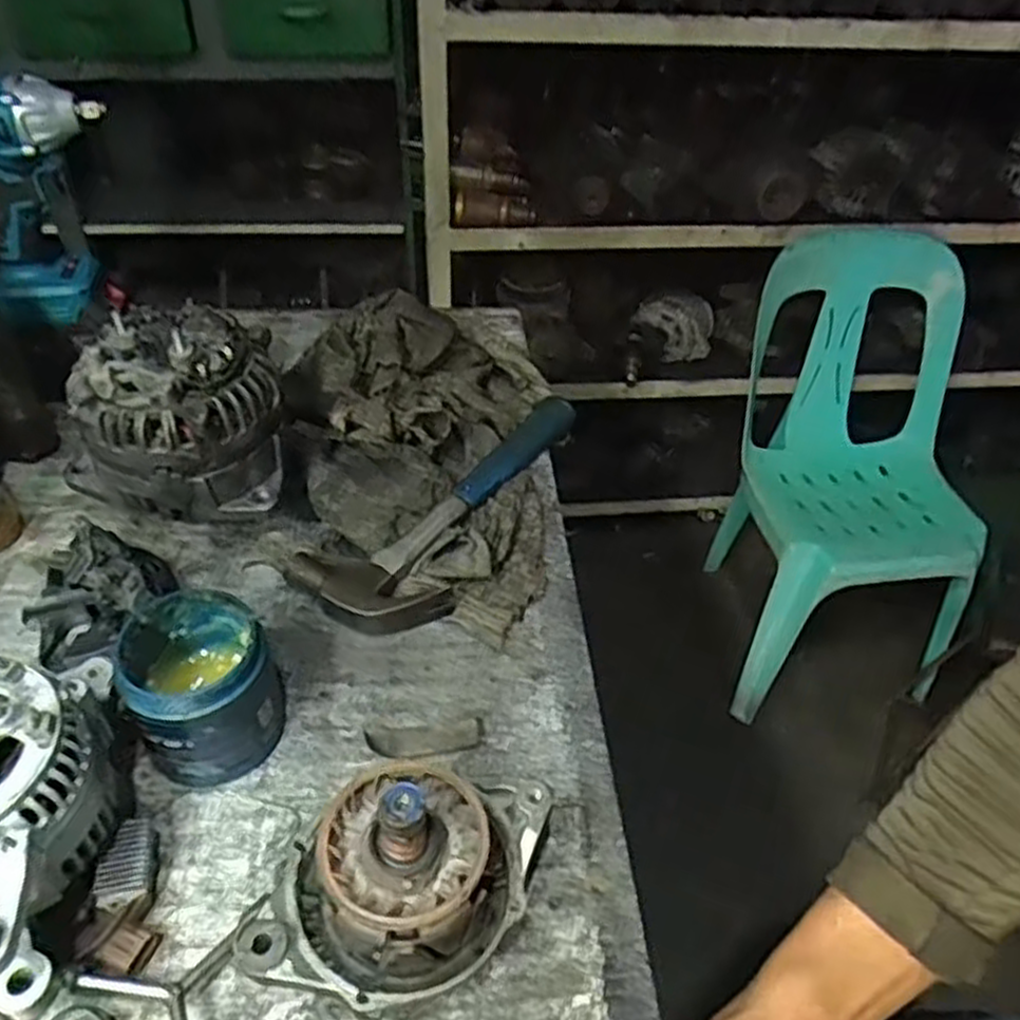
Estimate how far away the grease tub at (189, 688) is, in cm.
55.2
